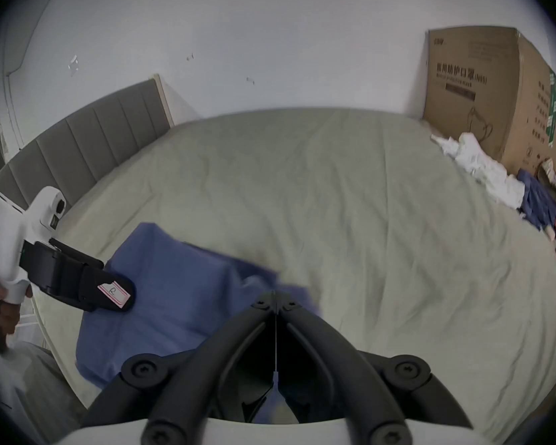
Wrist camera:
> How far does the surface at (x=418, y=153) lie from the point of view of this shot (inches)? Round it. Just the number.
16
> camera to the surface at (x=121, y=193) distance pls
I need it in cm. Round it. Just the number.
44
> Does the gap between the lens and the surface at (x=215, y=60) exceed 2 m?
No
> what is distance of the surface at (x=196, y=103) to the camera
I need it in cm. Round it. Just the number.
93
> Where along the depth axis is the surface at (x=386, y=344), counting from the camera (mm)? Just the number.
147
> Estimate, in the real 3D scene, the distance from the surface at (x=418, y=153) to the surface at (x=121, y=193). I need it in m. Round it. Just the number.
0.86
